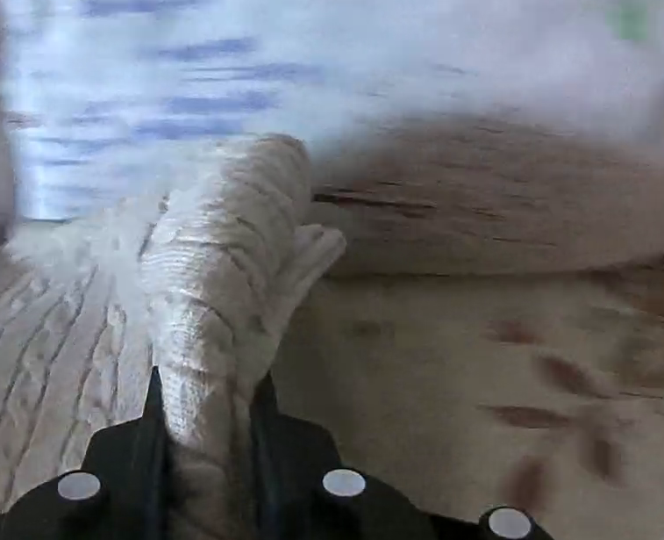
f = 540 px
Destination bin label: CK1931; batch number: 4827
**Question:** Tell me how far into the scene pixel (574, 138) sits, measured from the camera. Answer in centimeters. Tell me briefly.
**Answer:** It's roughly 21.6cm from the lens.

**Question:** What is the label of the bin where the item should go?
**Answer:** The item should go to the bin labelled CK1931.

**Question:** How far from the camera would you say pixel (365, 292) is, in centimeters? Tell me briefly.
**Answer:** Pixel (365, 292) sits about 26.4cm away.

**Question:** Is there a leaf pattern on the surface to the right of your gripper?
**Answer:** Yes, brownish leaves.

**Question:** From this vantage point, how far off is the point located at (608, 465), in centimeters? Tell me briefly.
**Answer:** 19.2cm, roughly.

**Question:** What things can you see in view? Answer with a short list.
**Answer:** Cream cable-knit garment, leaf-patterned fabric, pale fabric with blue streaks, black gripper jaws.

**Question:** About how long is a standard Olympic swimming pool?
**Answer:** A standard Olympic swimming pool is 50 metres long.

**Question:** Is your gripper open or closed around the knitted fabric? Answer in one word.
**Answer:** Closed

